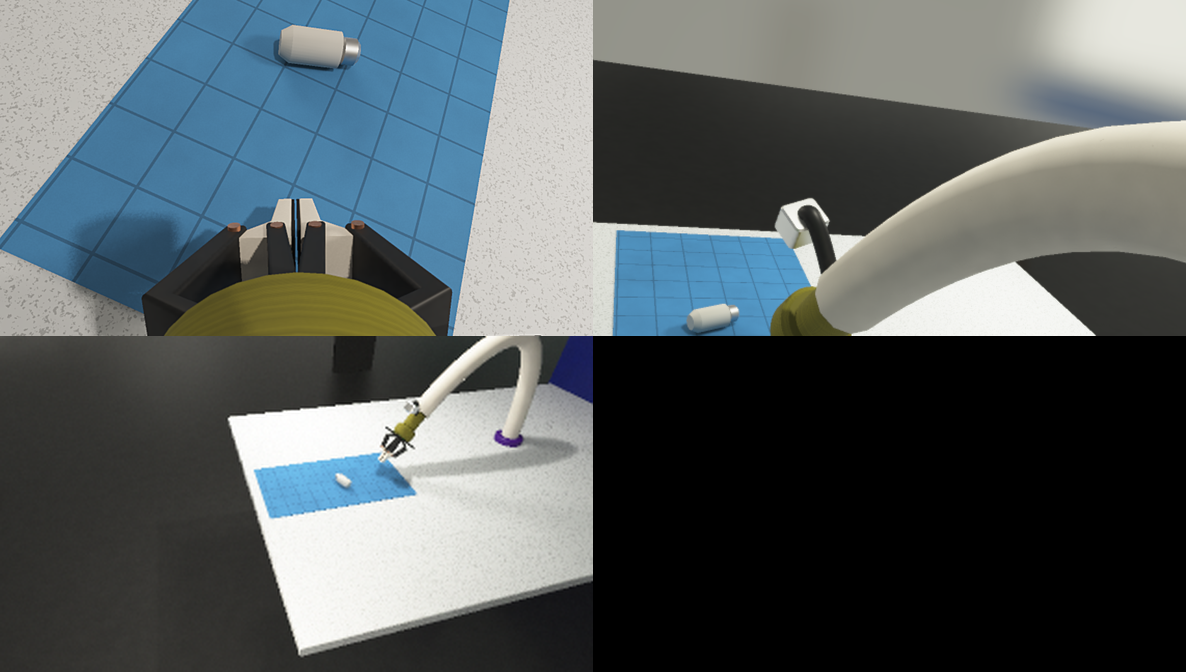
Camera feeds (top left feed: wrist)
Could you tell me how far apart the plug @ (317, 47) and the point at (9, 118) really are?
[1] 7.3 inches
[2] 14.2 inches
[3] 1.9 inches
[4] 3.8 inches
1
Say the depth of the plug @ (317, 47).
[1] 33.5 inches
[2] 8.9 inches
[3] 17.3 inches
2
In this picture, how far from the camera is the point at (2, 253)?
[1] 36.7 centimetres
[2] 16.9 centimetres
2
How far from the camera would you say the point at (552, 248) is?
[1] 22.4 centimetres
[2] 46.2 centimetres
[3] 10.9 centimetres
1
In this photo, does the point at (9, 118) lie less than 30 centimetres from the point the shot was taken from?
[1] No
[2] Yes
2
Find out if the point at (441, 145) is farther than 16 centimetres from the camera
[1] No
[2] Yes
2
